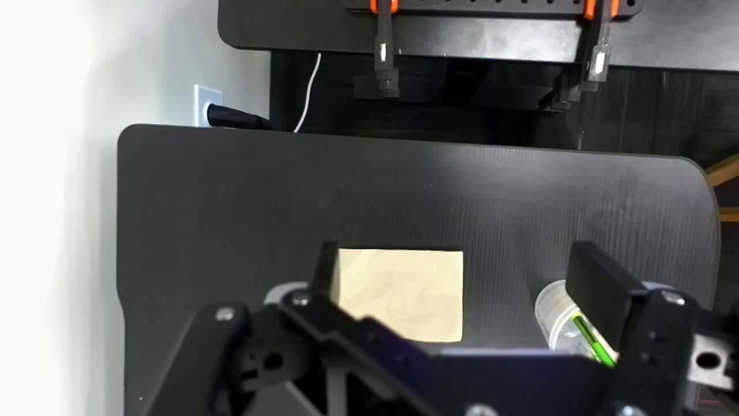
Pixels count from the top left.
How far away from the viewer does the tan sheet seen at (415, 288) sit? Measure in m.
Depth: 0.48 m.
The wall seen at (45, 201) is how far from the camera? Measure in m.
0.47 m.
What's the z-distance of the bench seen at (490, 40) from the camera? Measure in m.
Approximately 0.46 m.
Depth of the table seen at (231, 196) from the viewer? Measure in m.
The depth is 0.50 m.
